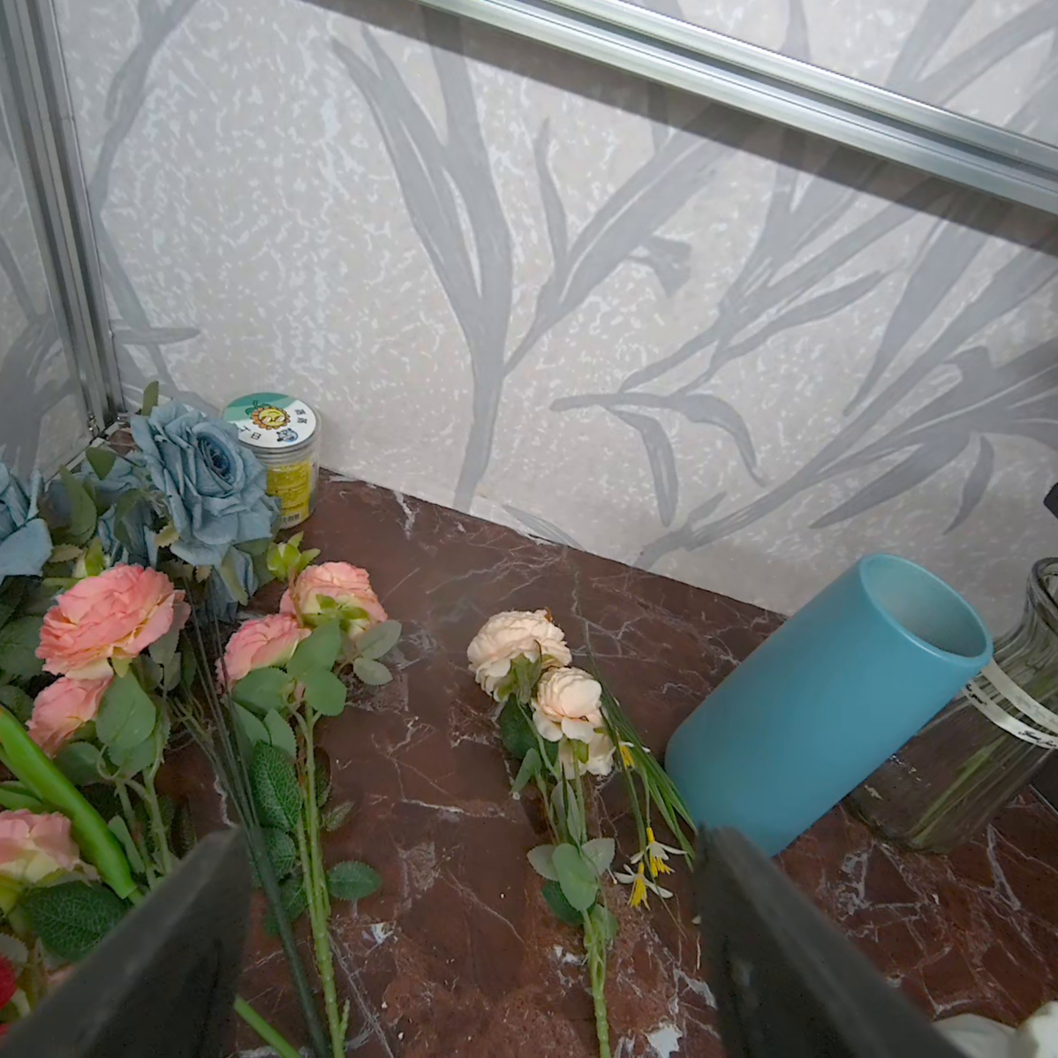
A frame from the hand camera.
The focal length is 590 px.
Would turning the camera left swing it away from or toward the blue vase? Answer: away from
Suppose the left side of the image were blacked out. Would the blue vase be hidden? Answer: no
